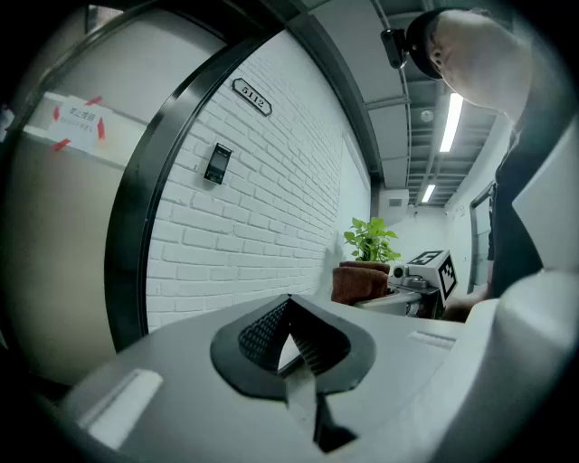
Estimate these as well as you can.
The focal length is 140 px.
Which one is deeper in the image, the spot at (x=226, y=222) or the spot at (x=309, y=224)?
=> The spot at (x=309, y=224)
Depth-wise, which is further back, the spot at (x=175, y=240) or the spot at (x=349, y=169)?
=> The spot at (x=349, y=169)
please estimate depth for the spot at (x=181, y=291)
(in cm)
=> 38.9 cm
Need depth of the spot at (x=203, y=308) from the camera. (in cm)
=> 44.6 cm
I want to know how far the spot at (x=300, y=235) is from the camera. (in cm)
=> 92.1 cm
